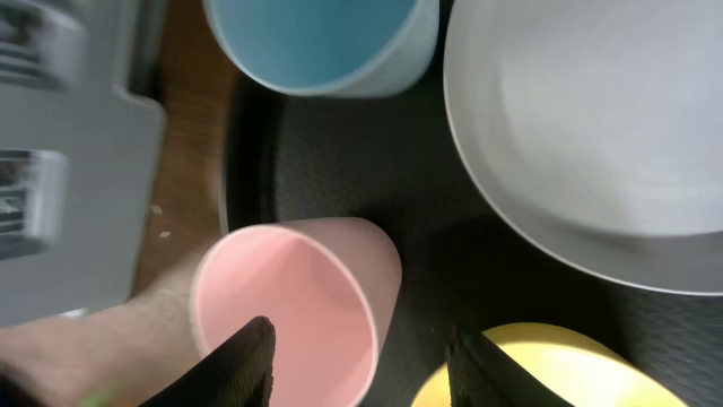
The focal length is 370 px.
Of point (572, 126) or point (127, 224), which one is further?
point (127, 224)

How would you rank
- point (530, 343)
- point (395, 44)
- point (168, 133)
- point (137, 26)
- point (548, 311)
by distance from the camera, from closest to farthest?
point (395, 44)
point (530, 343)
point (548, 311)
point (137, 26)
point (168, 133)

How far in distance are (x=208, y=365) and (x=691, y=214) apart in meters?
0.19

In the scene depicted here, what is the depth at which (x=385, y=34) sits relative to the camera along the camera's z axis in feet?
0.60

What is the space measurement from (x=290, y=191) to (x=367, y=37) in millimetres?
96

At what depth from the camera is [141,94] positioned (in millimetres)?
235

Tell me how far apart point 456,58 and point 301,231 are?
0.336ft

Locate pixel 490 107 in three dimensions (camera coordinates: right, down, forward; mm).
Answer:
(62, -44, 170)

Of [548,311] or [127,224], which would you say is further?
[127,224]

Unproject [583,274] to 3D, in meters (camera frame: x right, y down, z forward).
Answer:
(0.106, 0.034, 0.172)

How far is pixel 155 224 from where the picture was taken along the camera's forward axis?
0.27 meters

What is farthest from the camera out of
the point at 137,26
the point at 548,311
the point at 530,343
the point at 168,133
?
the point at 168,133

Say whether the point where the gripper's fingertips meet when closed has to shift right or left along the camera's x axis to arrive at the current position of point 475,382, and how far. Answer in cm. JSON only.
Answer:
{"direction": "right", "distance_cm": 2.3}

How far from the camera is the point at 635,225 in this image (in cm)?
16.0

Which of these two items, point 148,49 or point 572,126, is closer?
point 572,126

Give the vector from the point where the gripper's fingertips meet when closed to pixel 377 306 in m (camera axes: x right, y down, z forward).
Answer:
(0.007, 0.002, 0.034)

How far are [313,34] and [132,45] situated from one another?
0.422 ft

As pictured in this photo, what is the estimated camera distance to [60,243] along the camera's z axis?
221mm

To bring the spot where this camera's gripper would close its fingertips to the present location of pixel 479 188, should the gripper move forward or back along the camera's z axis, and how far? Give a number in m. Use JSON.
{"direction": "forward", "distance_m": 0.066}

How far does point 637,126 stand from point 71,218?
0.30 metres

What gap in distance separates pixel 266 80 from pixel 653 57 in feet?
0.52

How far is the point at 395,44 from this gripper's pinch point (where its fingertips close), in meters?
0.08

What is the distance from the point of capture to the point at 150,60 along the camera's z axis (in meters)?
0.24

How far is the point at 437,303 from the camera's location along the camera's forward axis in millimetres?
198

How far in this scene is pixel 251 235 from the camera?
143 mm

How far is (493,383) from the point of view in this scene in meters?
0.06

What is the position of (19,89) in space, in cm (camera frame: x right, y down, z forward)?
(-16.3, -5.4, 17.5)
